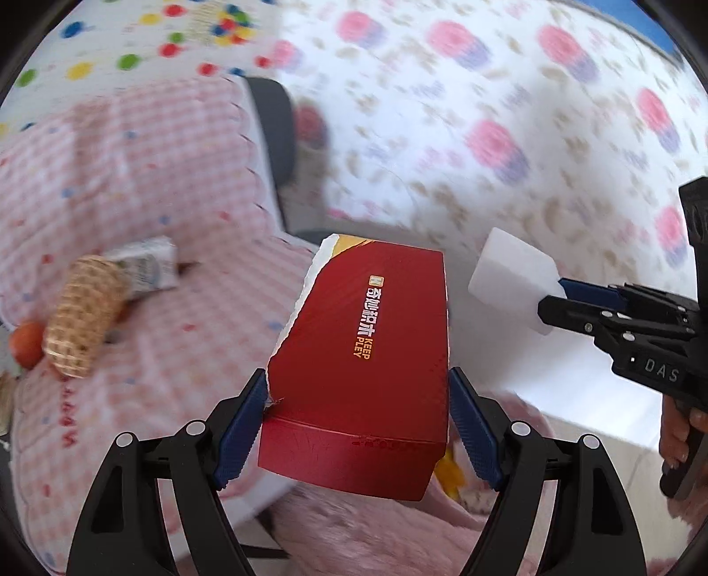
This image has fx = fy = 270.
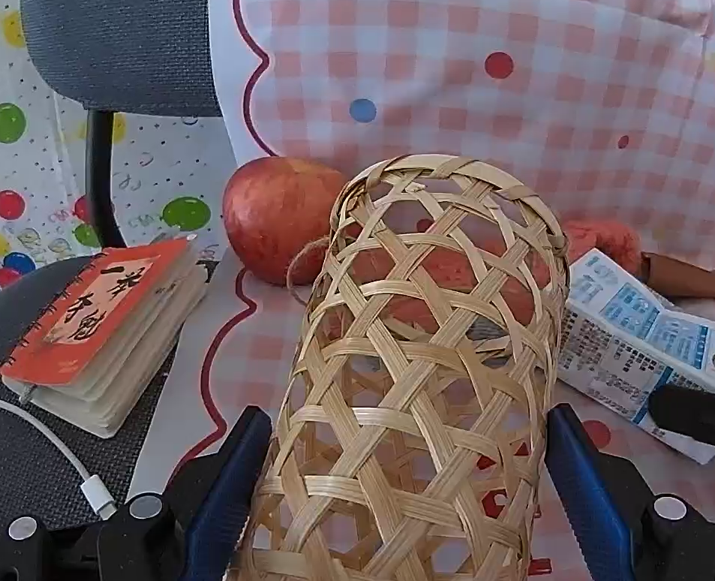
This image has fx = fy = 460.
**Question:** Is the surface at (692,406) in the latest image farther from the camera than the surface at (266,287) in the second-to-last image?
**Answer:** No

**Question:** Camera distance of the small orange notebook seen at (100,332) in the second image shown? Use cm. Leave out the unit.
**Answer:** 18.2

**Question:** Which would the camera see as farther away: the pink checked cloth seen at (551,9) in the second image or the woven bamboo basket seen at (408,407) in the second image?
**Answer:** pink checked cloth

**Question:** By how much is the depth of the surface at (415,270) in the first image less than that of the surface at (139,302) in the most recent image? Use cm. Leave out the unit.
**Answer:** 4.0

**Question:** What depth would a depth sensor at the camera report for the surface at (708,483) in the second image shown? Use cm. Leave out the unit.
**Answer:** 15.0

